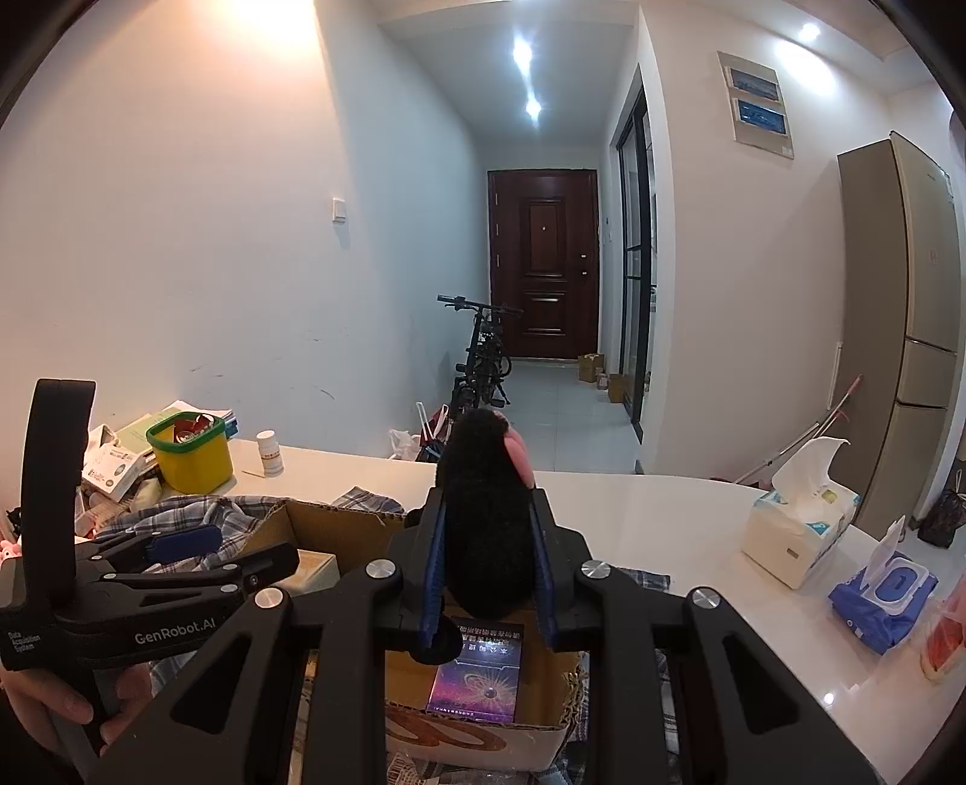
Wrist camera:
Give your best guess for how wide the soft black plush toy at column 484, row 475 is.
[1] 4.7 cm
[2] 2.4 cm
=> [2]
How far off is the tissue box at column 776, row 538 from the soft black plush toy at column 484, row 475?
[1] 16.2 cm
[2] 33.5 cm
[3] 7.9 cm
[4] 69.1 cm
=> [2]
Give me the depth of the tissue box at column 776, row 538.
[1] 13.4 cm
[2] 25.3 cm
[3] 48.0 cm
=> [2]
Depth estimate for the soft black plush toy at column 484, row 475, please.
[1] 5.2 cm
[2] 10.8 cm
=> [2]
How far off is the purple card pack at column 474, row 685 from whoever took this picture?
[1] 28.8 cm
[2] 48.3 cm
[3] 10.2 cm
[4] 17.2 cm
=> [4]
